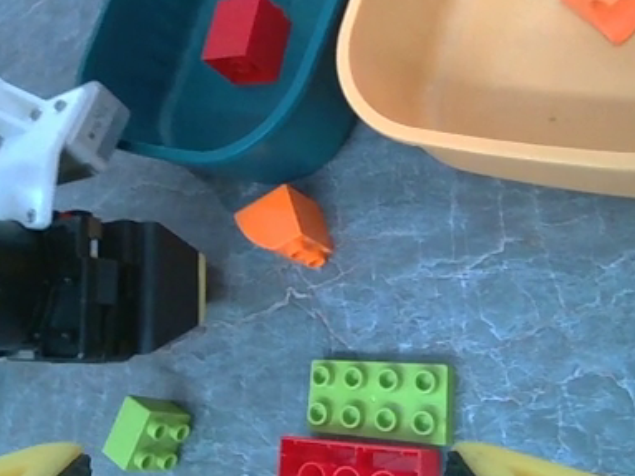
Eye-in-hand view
From the viewpoint of this photo, the spot at pixel column 592, row 430 is 243 mm away.
From the viewpoint of this photo, the spot at pixel column 360, row 34 is 271 mm away.
From the viewpoint of this photo, the spot at pixel column 75, row 155 is 284 mm away.
From the viewpoint of this photo, the spot at pixel column 181, row 291 is 301 mm away.
From the viewpoint of this photo, the spot at pixel column 282, row 73 is 366 mm away.
From the viewpoint of this photo, the spot at pixel column 625, row 259 is 254 mm away.
